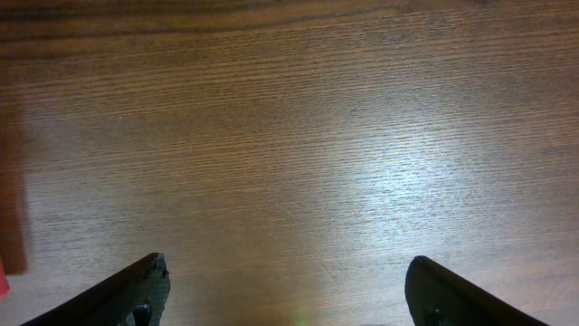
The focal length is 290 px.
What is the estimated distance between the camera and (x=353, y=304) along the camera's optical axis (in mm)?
274

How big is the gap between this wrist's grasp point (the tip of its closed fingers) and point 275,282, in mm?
174

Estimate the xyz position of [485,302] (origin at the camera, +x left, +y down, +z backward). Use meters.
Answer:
(-0.043, 0.030, -0.062)

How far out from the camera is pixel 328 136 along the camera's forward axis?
0.196 metres

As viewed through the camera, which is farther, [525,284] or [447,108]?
[525,284]

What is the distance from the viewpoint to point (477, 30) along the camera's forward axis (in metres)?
0.172

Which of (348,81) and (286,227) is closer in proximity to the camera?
(348,81)

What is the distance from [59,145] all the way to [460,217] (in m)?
0.296

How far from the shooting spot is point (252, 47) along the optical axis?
168mm

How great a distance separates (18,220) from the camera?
0.210 meters

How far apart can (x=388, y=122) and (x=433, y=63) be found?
4.4 cm

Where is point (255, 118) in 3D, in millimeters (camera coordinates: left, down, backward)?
(20, -28, -187)

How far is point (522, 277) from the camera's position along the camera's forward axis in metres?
0.273

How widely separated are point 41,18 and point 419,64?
0.214m

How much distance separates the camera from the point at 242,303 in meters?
0.264

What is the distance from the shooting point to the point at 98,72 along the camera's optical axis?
0.169m

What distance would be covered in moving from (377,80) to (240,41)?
0.086 meters

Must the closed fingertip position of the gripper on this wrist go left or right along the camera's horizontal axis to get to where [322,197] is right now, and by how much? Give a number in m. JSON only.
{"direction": "right", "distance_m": 0.027}

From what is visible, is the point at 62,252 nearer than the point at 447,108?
No

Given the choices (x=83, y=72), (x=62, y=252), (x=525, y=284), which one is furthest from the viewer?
(x=525, y=284)

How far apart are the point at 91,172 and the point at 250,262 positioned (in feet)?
0.441

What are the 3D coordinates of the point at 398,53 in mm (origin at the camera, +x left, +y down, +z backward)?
(-67, -65, -175)

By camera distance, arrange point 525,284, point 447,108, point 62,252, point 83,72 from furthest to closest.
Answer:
1. point 525,284
2. point 62,252
3. point 447,108
4. point 83,72

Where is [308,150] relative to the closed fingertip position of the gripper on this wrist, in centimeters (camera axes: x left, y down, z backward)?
(-1.5, -4.2, -10.5)

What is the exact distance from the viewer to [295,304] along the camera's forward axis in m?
0.269

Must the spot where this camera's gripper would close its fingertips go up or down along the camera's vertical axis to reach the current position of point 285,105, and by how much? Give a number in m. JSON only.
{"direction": "up", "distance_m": 0.070}

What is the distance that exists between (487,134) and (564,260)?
16.9cm
